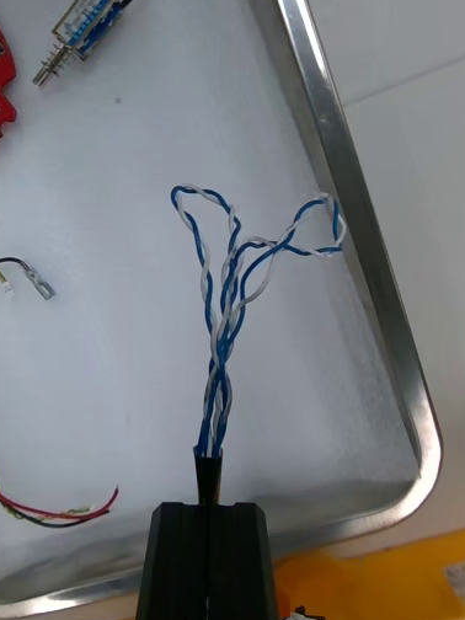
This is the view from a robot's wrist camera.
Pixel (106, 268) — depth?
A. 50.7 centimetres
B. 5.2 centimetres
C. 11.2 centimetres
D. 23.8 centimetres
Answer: D
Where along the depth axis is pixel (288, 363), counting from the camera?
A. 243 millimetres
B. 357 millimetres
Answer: A
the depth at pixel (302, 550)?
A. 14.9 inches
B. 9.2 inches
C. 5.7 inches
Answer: B
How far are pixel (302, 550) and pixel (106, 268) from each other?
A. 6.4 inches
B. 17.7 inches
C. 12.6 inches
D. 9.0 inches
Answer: A
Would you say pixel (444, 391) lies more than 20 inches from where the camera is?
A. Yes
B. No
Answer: B
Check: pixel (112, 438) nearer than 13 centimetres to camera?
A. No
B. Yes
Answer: A
